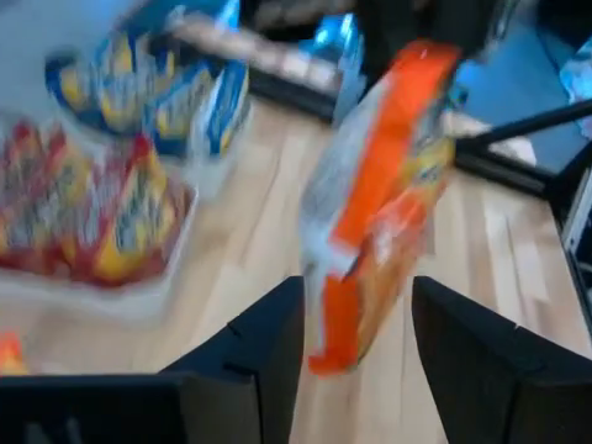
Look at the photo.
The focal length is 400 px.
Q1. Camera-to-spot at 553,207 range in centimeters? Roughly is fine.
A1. About 72 cm.

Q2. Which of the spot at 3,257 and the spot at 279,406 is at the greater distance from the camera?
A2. Probably the spot at 3,257.

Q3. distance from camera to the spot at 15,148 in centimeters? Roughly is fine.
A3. About 39 cm from the camera.

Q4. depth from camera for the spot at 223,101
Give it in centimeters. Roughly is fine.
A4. Looks like 48 cm.

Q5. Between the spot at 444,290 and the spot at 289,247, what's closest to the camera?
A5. I'd say the spot at 444,290.

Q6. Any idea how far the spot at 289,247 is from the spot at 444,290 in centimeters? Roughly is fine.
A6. About 43 cm.

